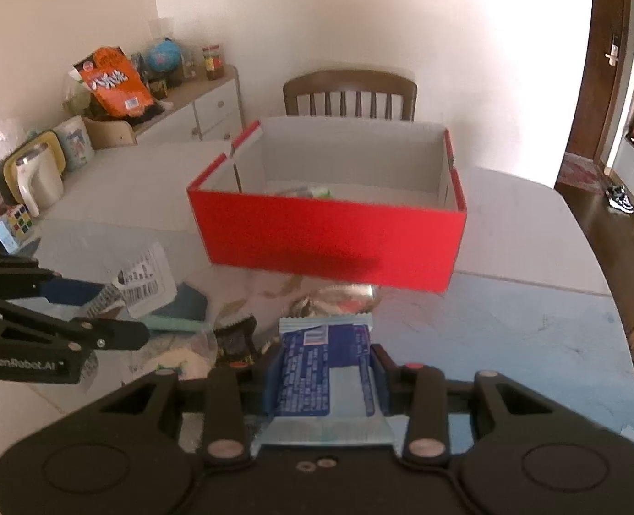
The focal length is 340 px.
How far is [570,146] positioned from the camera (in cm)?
222.6

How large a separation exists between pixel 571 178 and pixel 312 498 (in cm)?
278.9

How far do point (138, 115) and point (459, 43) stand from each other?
101.6 cm

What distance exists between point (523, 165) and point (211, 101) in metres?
1.178

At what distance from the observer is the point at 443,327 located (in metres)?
0.320

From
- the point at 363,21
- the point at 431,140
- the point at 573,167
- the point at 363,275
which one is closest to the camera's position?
the point at 363,275

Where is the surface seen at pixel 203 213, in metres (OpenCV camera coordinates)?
(-0.121, -0.047, 0.350)

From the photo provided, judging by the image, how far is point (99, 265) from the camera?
16.76 inches

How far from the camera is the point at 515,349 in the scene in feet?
0.953

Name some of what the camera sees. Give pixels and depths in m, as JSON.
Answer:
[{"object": "crumpled silver foil bag", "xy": [336, 299], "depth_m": 0.297}, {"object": "blue snack packet", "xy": [324, 370], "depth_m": 0.125}, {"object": "small black packet", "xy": [235, 338], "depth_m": 0.288}]

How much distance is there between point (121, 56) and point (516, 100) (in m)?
1.216

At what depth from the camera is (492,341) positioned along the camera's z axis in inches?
11.85

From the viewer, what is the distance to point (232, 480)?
46 millimetres

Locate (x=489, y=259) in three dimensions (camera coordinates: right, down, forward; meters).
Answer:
(0.214, 0.000, 0.387)

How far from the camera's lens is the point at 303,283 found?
377mm

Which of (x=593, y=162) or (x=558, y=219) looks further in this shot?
(x=593, y=162)

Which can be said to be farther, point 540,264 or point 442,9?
point 442,9

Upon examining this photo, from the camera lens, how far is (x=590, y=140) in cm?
211.6
